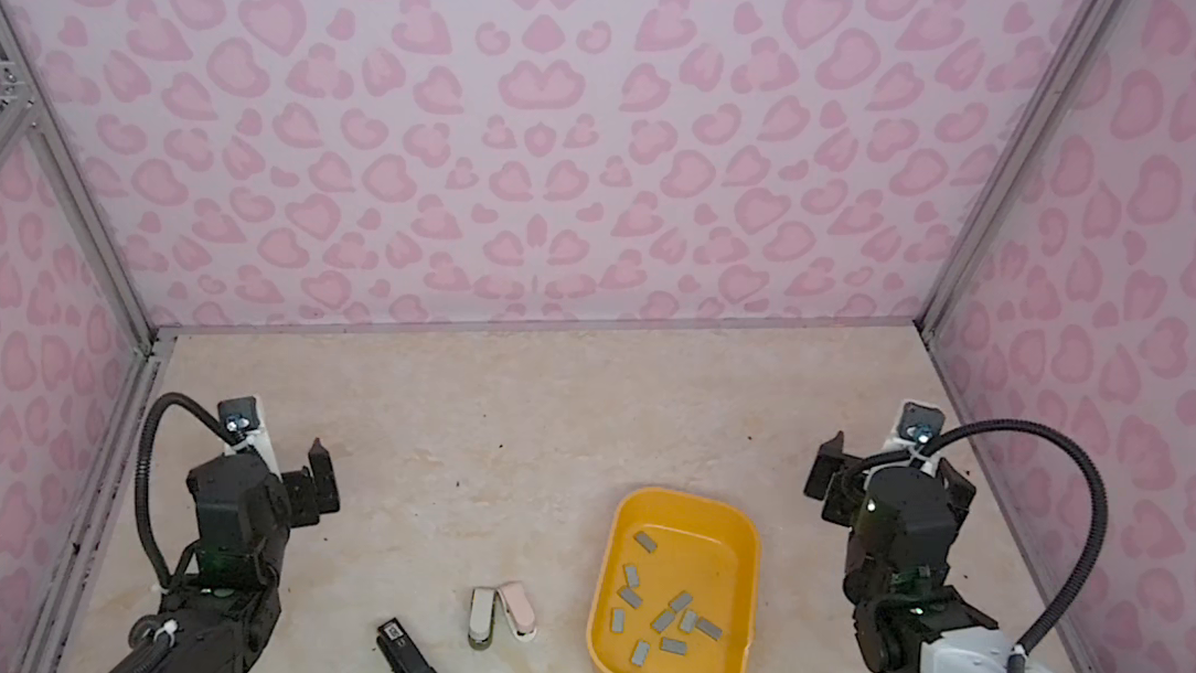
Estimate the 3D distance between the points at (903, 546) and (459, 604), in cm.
48.9
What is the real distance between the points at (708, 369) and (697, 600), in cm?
37.3
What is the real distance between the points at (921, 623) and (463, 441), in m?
0.612
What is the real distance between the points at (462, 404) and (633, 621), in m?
0.378
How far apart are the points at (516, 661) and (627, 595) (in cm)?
15.0
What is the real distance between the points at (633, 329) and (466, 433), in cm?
32.2
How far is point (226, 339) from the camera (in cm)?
123.3
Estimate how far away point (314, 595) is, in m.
0.965
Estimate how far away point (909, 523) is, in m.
0.635
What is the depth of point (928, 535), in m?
0.633
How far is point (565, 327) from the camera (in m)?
1.255
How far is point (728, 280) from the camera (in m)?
1.218
